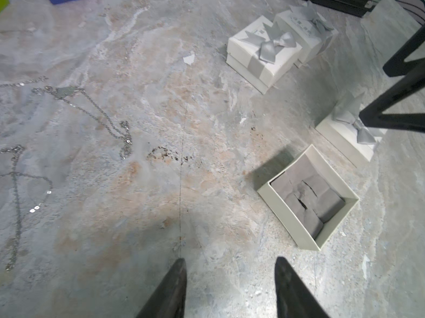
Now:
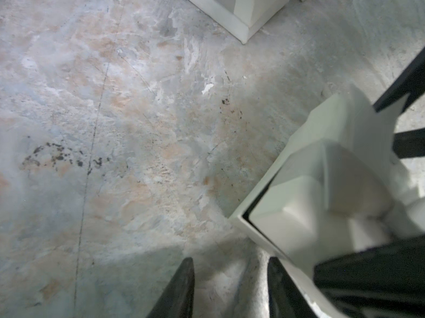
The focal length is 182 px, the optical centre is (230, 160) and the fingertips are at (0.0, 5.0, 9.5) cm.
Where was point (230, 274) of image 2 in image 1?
[258, 223]
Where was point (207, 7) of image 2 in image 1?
[241, 72]
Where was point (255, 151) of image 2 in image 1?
[270, 158]
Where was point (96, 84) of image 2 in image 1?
[181, 115]
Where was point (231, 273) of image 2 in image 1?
[258, 222]
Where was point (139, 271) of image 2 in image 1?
[211, 217]
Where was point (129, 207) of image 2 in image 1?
[203, 183]
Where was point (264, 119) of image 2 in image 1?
[275, 140]
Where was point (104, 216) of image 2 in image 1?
[191, 187]
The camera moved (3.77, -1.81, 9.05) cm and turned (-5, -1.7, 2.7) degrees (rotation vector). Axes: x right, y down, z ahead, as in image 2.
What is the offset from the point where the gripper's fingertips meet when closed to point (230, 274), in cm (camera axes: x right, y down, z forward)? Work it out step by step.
Match in image 1: (258, 223)
Lens distortion: small
Without the rotation = (258, 223) rotated by (5, 1.7, -2.7) degrees = (265, 205)
Shift in y = 205 - 274 = -69 px
Pixels from centre = 205 - 160 = 45 px
Depth = (focal length * move down - pixels from centre * move ahead) / shift = (182 * (-1.81) - 45 * 9.05) / (-69) = (-329.42 - 407.25) / (-69) = -736.67 / (-69) = 10.7 cm
Right of the camera: about 0.0 cm
Down from the camera: about 6.3 cm
Offset = (right, down, depth) - fingertips = (0.0, 6.3, 10.7) - (0.0, 5.0, 9.5) = (0.0, 1.3, 1.2) cm
If I closed now, would that point be between the fingertips? maybe
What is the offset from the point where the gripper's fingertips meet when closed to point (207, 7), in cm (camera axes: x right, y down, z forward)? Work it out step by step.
Match in image 1: (241, 72)
Lens distortion: small
Without the rotation = (241, 72) rotated by (5, 1.7, -2.7) degrees = (242, 51)
Shift in y = 51 - 7 = 44 px
Pixels from centre = 51 - 160 = -109 px
Depth = (focal length * move down - pixels from centre * move ahead) / shift = (182 * (-1.81) - (-109) * 9.05) / 44 = (-329.42 - (-986.45)) / 44 = 657.03 / 44 = 14.9 cm
Right of the camera: about -1.9 cm
Down from the camera: about -11.7 cm
Offset = (right, down, depth) - fingertips = (-1.9, -11.7, 14.9) - (0.0, 5.0, 9.5) = (-1.9, -16.7, 5.4) cm
If I closed now, would that point be between the fingertips? no
